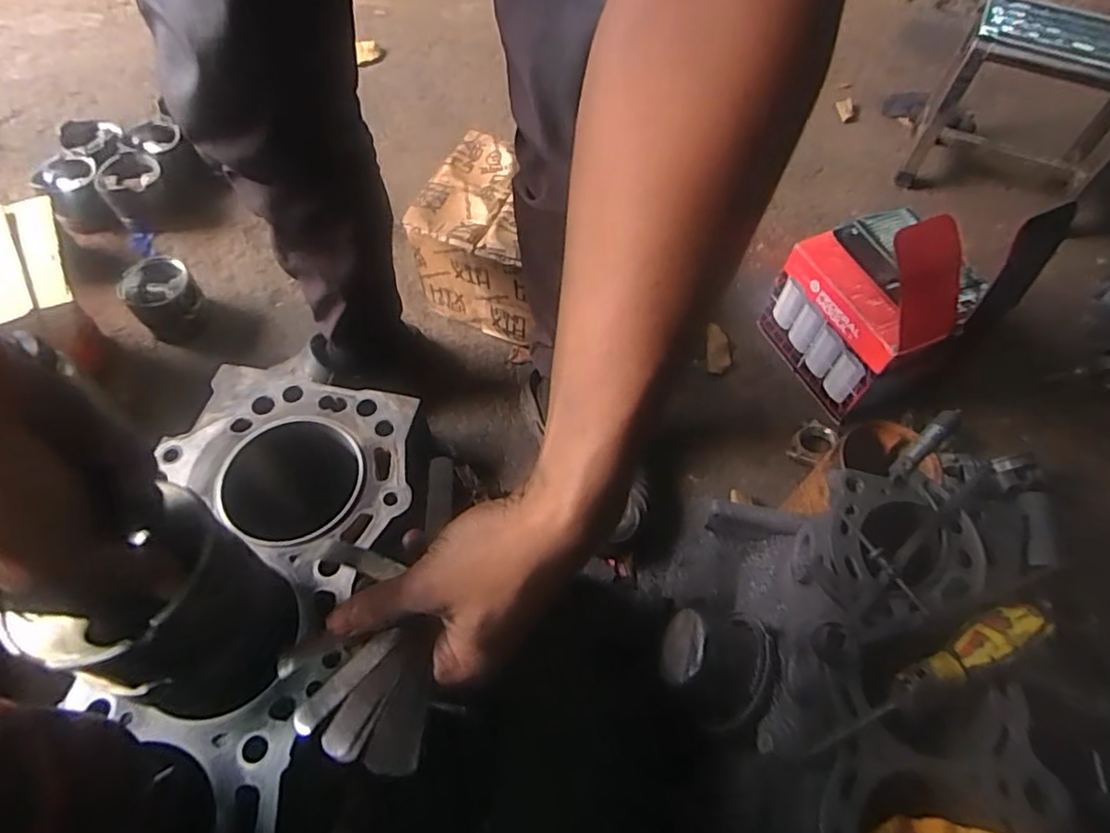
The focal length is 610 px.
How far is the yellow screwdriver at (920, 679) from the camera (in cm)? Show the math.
Opposite edges: (806, 751), (1055, 626)
Physical size across the view ≈ 18.2 cm
Apparent size = √((1055 - 806)² + (751 - 626)²) = 279 px
Depth = focal length × physical size / apparent size = 610 × 18.2 / 279 = 39.8 cm
